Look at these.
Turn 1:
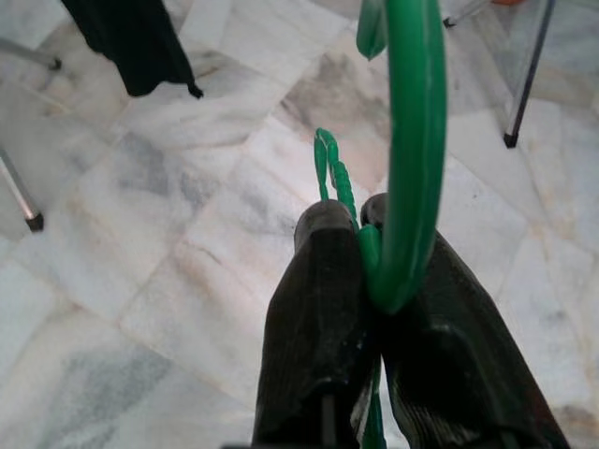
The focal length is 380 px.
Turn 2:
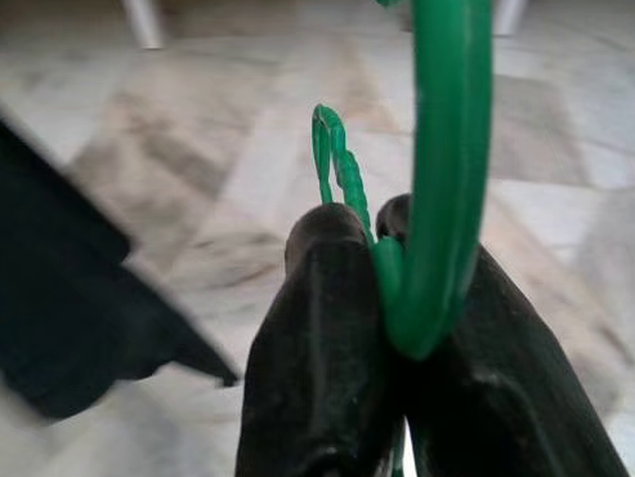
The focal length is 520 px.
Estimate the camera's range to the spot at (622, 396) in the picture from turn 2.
About 77.7 cm.
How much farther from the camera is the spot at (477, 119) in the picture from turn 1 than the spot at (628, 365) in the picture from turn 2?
12.6 cm.
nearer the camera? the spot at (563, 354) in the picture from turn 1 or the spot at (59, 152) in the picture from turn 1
The spot at (563, 354) in the picture from turn 1.
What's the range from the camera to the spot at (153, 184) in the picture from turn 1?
About 82.3 cm.
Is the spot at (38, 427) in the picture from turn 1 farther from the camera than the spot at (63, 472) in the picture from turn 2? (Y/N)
N.
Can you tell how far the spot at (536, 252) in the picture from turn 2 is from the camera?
About 88.8 cm.
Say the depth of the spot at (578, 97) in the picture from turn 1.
About 97.2 cm.
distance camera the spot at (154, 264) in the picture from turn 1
About 75.1 cm.
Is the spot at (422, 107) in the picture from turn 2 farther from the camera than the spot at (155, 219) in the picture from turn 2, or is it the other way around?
The spot at (155, 219) in the picture from turn 2.
